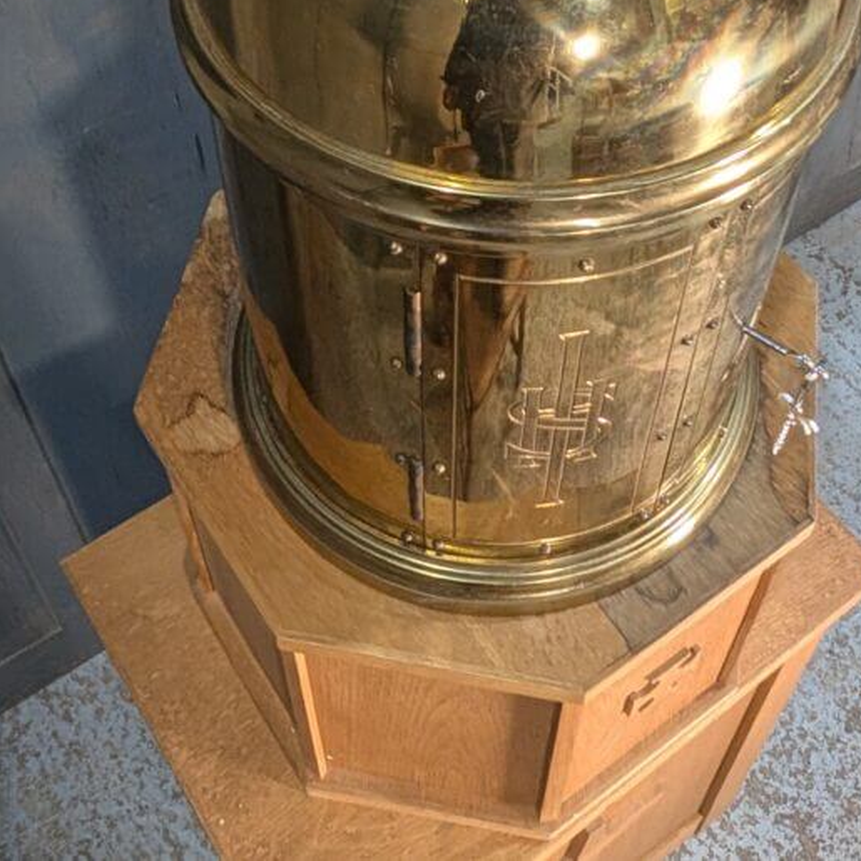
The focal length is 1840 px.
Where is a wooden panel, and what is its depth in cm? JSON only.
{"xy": [430, 738], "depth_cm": 132.6}
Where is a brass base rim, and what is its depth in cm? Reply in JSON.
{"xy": [477, 572], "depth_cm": 120.5}
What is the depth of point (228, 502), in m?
1.26
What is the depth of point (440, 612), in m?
1.21
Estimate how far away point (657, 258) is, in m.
1.04
